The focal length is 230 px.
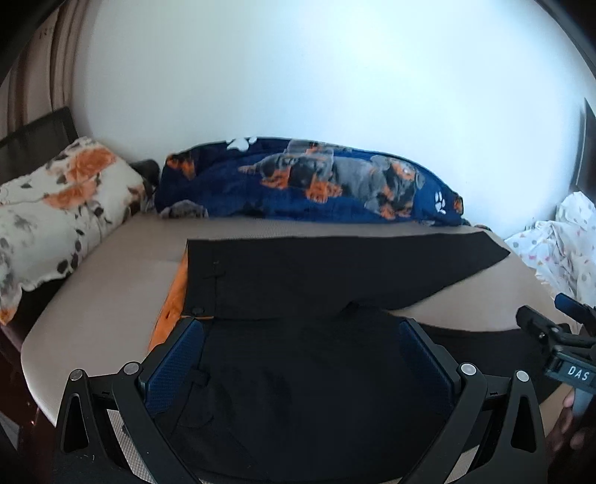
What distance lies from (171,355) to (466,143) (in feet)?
2.84

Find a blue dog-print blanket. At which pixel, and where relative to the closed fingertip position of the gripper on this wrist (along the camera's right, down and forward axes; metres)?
(308, 185), offset (0.022, -0.180, 0.356)

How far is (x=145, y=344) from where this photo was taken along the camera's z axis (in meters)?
0.23

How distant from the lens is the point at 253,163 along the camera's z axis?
0.50 m

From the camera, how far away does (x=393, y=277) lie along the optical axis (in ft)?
1.23

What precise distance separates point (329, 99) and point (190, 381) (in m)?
0.66

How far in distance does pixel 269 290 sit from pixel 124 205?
47.3cm

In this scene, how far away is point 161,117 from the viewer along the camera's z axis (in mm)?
510

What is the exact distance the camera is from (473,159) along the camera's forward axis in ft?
1.86

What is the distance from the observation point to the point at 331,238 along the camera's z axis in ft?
1.50

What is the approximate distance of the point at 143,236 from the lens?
16.81 inches

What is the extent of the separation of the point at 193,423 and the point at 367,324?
0.23 metres

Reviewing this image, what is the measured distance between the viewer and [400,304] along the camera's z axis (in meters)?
0.32

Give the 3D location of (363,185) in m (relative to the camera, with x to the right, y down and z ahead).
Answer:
(0.144, -0.150, 0.481)

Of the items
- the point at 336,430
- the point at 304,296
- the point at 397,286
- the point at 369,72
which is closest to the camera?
the point at 336,430

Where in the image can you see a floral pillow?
(56,208)

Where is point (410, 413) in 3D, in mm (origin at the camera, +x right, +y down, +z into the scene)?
(118, 171, 176)

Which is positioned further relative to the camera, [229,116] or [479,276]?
[229,116]

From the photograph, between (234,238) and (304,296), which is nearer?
(304,296)
